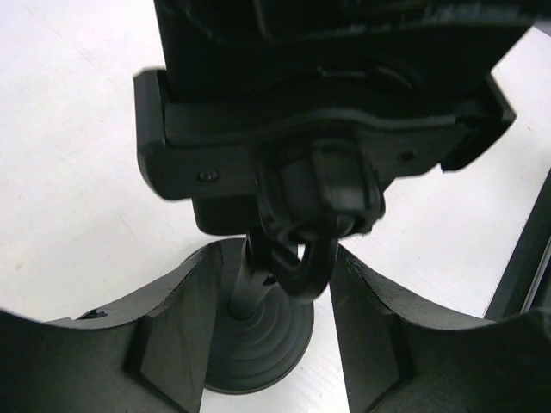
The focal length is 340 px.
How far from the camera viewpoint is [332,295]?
0.14m

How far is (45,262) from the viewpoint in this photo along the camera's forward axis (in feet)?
0.80

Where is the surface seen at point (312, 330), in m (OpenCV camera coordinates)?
(0.026, 0.090, 0.255)

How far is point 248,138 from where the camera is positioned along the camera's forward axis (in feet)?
0.26

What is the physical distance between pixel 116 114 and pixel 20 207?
0.369 ft

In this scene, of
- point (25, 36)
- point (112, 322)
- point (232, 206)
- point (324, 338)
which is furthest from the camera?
point (25, 36)

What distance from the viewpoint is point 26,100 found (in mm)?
300

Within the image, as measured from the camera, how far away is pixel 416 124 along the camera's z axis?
0.09 m

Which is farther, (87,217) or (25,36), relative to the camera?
(25,36)

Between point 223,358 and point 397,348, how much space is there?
7.45 inches

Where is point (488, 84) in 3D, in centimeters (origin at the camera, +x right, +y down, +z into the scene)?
(5.9, -3.5, 9.3)

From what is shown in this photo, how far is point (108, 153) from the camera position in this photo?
291 millimetres

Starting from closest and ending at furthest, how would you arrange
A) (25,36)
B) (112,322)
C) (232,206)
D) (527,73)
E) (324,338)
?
(112,322)
(232,206)
(324,338)
(25,36)
(527,73)

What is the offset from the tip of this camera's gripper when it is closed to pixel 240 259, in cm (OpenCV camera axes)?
(-2.7, 2.0, 11.3)

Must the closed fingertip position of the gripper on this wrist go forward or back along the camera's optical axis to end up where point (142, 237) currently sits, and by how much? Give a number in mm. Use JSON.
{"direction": "forward", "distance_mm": 116}

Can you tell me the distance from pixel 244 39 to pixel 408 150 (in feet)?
0.18

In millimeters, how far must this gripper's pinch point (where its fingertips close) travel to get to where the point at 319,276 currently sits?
49

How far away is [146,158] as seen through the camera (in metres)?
0.08

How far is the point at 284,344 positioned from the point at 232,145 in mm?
199

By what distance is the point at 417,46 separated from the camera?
0.07 m

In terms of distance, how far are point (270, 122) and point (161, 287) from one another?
0.176ft

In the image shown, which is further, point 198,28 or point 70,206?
point 70,206

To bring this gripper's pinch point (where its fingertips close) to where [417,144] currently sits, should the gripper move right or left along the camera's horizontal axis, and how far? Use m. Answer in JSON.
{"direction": "right", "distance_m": 0.041}

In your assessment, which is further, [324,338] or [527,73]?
[527,73]

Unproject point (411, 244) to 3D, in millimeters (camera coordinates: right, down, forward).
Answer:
(121, 30, 304)

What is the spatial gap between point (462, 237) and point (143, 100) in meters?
0.32

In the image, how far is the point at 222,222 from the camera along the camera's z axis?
0.13m
